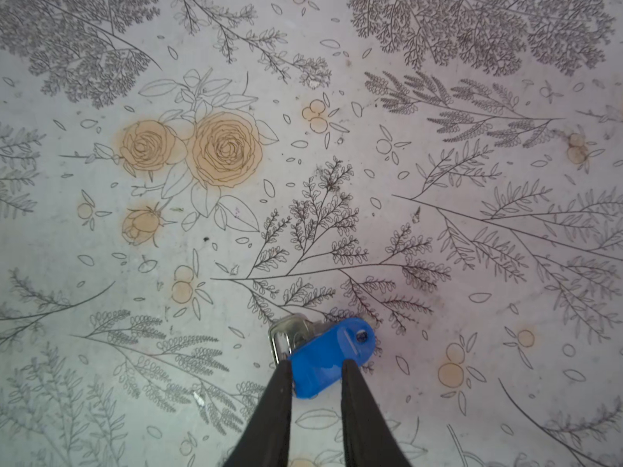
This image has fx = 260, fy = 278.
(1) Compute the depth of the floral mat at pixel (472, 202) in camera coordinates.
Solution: approximately 13.7 cm
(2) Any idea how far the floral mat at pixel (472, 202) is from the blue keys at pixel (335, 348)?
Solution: approximately 9.9 cm
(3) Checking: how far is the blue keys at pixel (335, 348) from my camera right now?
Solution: approximately 11.8 cm
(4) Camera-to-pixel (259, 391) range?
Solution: approximately 12.8 cm
